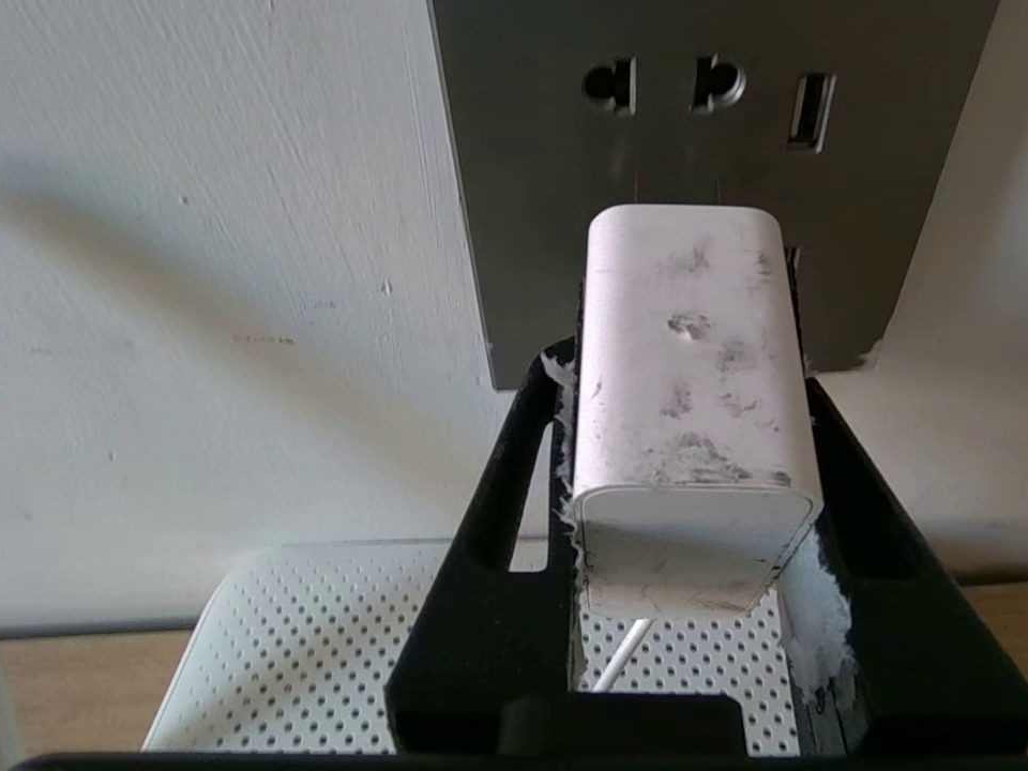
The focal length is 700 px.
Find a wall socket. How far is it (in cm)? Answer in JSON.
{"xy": [709, 119], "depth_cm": 11.5}
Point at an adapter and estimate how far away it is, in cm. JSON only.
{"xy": [691, 387], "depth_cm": 9.0}
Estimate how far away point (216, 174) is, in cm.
12.7
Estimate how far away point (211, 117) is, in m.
0.120
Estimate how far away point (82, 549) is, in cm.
20.5
